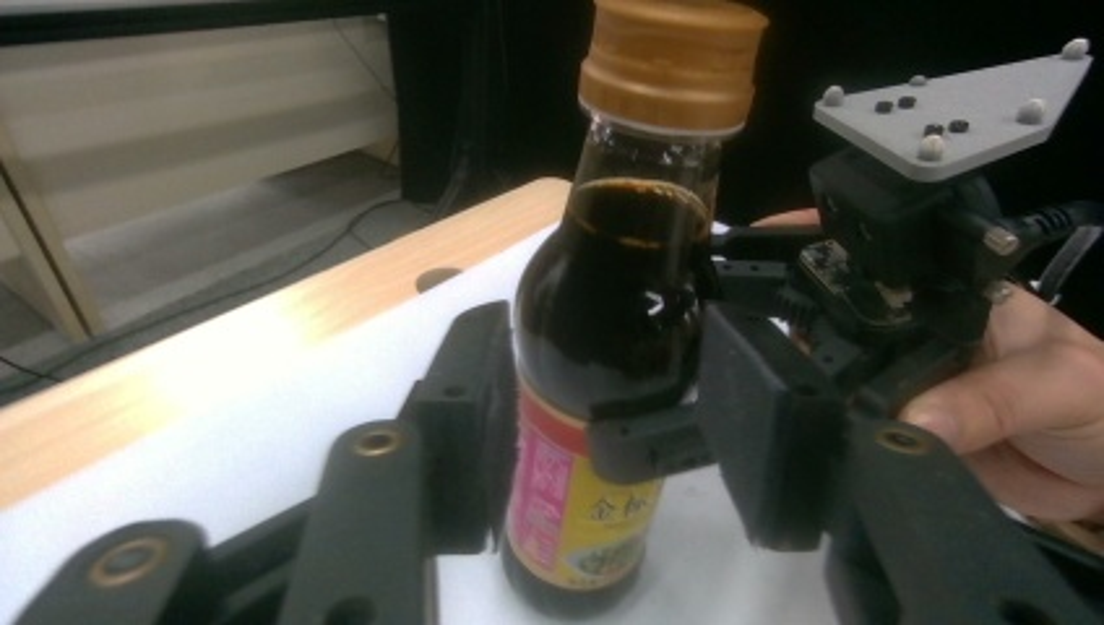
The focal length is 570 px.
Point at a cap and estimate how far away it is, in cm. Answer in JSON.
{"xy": [667, 66], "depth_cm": 11.9}
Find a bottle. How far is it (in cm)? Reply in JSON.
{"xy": [615, 285], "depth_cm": 15.1}
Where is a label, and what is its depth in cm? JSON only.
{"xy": [576, 516], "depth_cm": 19.7}
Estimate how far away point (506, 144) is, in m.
1.455
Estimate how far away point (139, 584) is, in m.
0.050
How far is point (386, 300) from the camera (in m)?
0.455
